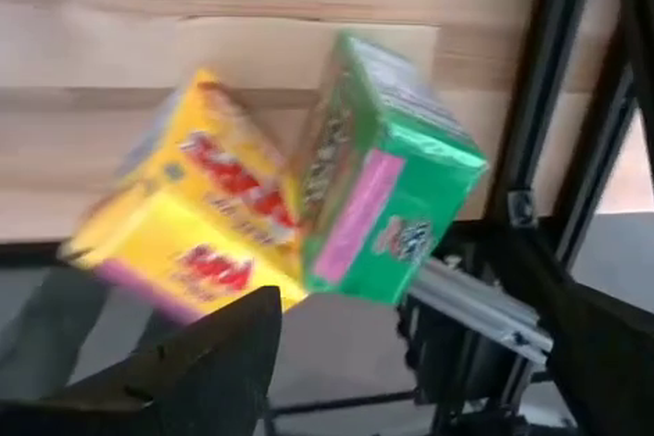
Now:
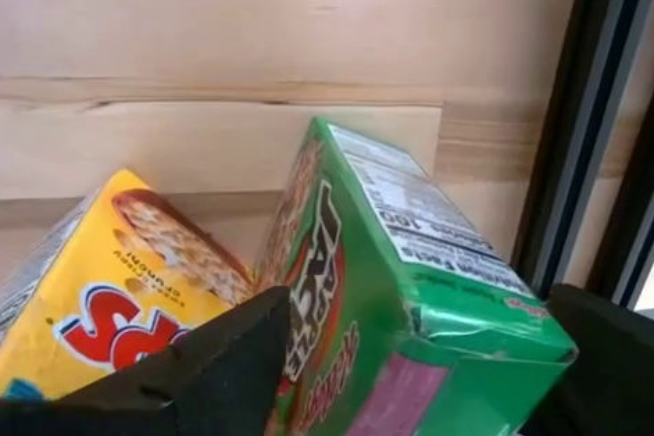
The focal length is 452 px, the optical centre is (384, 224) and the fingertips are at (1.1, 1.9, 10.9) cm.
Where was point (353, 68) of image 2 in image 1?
out of view
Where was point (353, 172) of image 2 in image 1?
[361, 63]
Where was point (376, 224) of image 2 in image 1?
[371, 87]
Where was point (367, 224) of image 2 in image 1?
[365, 87]
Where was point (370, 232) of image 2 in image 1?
[366, 90]
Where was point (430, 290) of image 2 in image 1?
[395, 113]
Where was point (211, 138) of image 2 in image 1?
[266, 46]
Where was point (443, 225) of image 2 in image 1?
[420, 98]
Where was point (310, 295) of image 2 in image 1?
[332, 146]
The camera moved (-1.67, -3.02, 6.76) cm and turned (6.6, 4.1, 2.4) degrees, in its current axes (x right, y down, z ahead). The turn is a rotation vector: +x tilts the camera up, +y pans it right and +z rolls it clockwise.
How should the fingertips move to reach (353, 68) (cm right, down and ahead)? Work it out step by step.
Same point in image 1: out of view, so can't triangulate
Depth ≈ 17.0 cm
Right of the camera = (x - centre x) * depth / focal length = (353 - 384) * 17.0 / 452 = -1.2 cm
Down from the camera = (y - centre y) * depth / focal length = (68 - 224) * 17.0 / 452 = -5.9 cm
Offset = (right, down, depth) - fingertips = (-1.2, -5.9, 17.0) - (1.1, 1.9, 10.9) = (-2.3, -7.8, 6.1) cm
If I closed now, would that point be between the fingertips? no
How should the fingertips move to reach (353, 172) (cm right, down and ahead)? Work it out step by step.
Same point in image 1: (361, 63)
Lens distortion: small
With the camera's turn undone = (361, 63) rotated by (-6.6, -4.1, -2.4) degrees = (324, 120)
Shift in y = 120 - 172 = -52 px
Pixels from centre = 120 - 224 = -104 px
Depth = (focal length * move down - pixels from centre * move ahead) / shift = (452 * (-3.02) - (-104) * 6.76) / (-52) = (-1365.04 - (-703.04)) / (-52) = -662 / (-52) = 12.7 cm
Right of the camera = (x - centre x) * depth / focal length = (353 - 384) * 12.7 / 452 = -0.9 cm
Down from the camera = (y - centre y) * depth / focal length = (172 - 224) * 12.7 / 452 = -1.5 cm
Offset = (right, down, depth) - fingertips = (-0.9, -1.5, 12.7) - (1.1, 1.9, 10.9) = (-2.0, -3.4, 1.8) cm
If I closed now, would that point be between the fingertips? no
